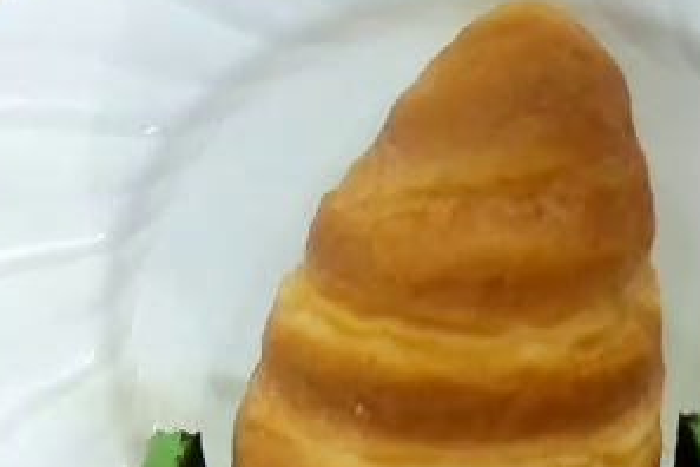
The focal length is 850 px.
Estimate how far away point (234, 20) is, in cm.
12.7
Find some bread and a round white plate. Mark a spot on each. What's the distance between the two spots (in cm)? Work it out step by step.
Bread: pixel (467, 338), depth ≈ 11.1 cm
Round white plate: pixel (116, 100), depth ≈ 13.4 cm
Gap in the image plane ≈ 6.6 cm
Depth gap = 13.4 - 11.1 = 2.3 cm
Total distance = sqrt(gap in the image plane^2 + depth gap^2) = sqrt(6.6^2 + 2.3^2) = 7.0 cm
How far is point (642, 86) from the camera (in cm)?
12.6
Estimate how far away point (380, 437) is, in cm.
11.3
